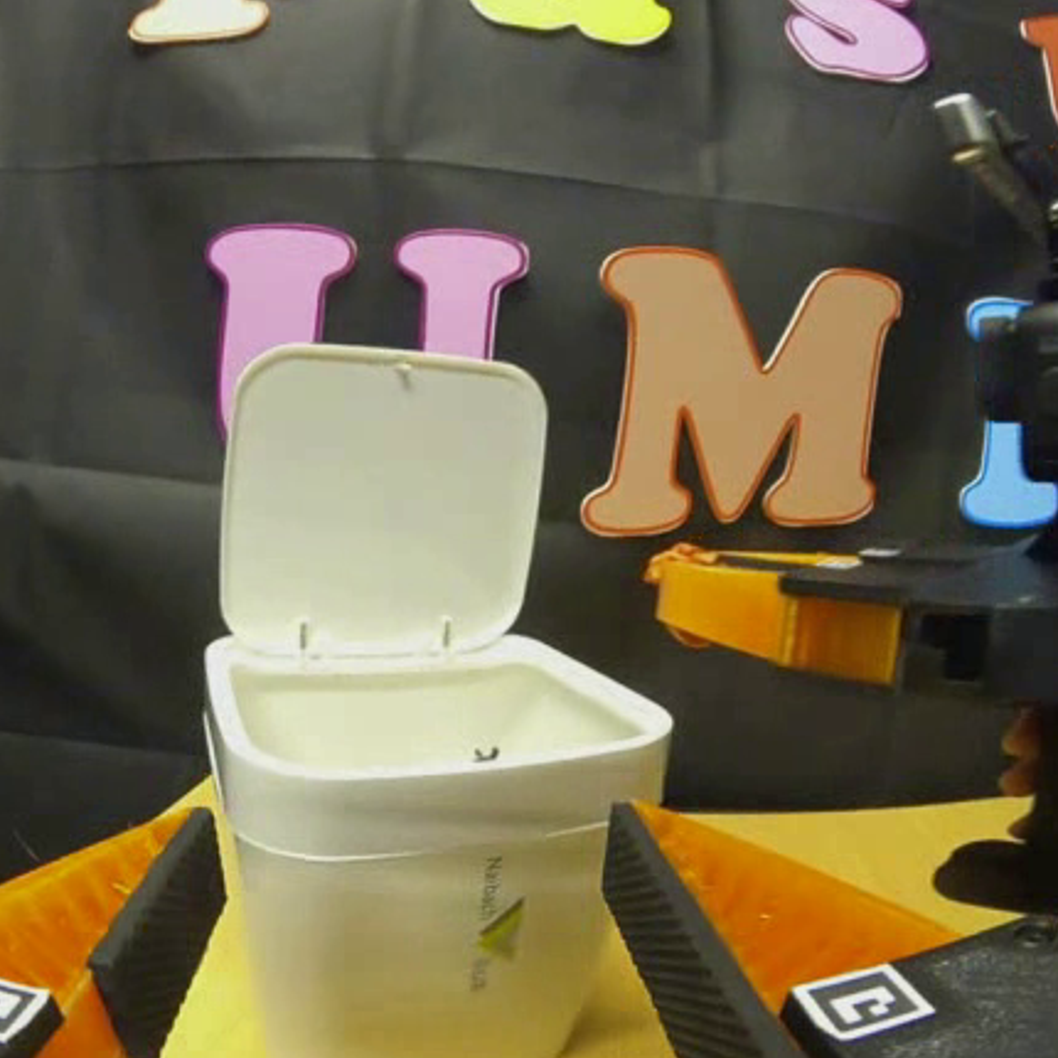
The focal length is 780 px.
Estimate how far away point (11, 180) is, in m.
0.734
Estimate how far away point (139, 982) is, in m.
0.088
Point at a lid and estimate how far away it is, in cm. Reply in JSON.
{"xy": [385, 436], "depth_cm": 43.7}
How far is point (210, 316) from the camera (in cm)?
73.9
